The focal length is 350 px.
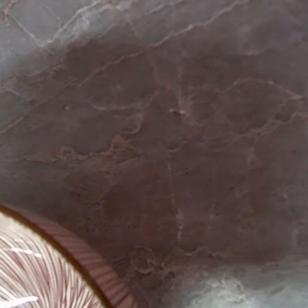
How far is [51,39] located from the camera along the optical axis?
14.5 centimetres

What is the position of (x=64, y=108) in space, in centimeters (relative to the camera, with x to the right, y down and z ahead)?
(-3.6, -1.6, 14.5)

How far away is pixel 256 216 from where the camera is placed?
4.97 inches

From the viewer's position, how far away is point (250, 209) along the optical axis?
0.416 ft

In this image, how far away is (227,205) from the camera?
0.13 metres

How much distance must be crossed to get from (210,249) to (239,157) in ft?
0.11

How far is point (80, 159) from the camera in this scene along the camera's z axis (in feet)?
0.47

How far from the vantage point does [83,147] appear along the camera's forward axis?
0.470 ft

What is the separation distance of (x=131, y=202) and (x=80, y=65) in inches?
2.14

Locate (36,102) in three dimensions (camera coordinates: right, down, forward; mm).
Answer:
(-49, -19, 148)

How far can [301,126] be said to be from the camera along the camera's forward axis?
12.2 centimetres

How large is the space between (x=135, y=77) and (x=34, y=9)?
0.164 ft

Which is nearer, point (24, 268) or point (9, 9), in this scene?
point (24, 268)

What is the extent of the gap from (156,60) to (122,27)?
1.8 cm

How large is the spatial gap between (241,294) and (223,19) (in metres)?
0.09

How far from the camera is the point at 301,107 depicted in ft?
0.40

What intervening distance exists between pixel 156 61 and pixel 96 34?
2.6 cm

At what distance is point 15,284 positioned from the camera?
0.12 meters

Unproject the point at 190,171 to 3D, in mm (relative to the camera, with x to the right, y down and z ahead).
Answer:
(14, 7, 132)
